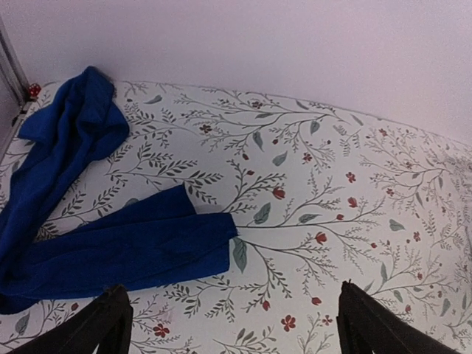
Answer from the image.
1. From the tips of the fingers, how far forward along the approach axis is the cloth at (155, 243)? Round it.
approximately 5 in
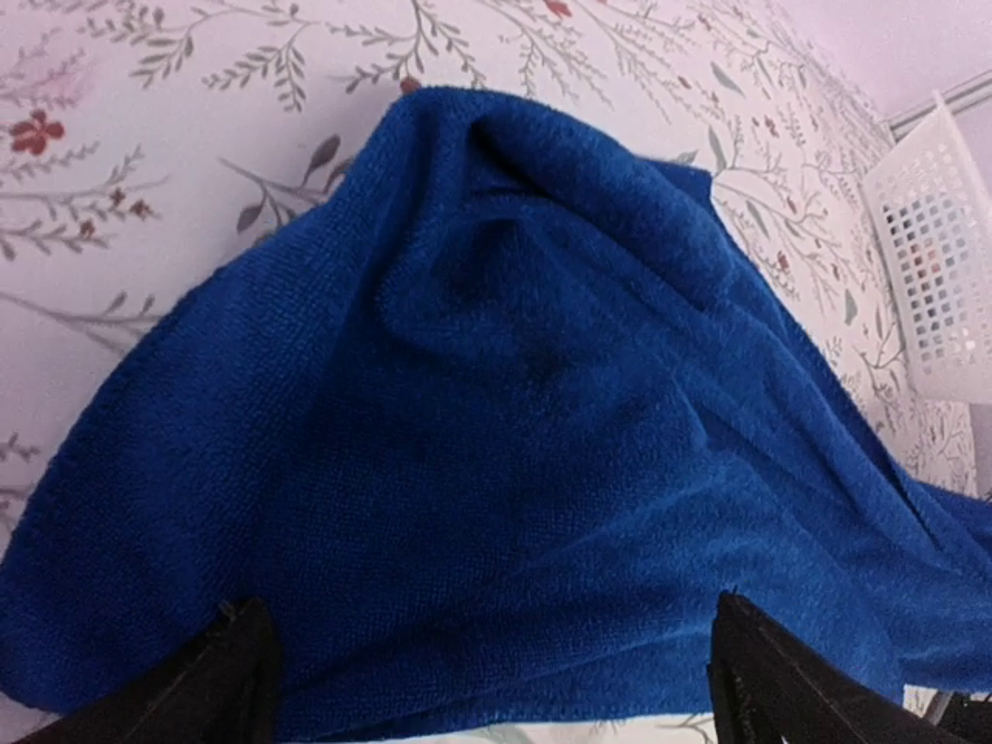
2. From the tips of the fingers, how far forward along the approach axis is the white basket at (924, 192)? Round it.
approximately 10 in
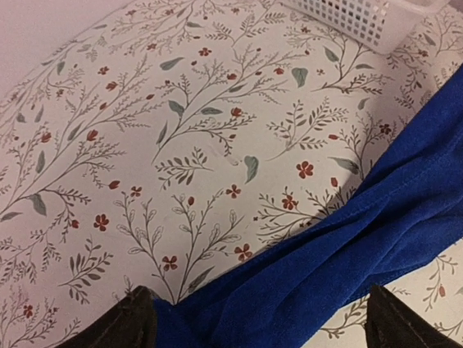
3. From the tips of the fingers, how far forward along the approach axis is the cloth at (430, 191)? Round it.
approximately 5 in
